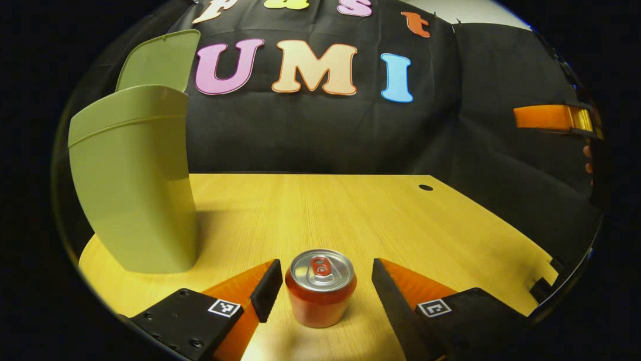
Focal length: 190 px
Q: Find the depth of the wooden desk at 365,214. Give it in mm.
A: That's 398mm.
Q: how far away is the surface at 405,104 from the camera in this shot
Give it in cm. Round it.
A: 66cm or so.
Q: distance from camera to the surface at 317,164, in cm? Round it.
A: 76cm.
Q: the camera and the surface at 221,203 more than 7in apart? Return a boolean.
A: True
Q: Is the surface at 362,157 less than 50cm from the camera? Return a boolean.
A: False
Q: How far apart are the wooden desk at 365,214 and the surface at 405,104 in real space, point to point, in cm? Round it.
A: About 58cm, straight-line.
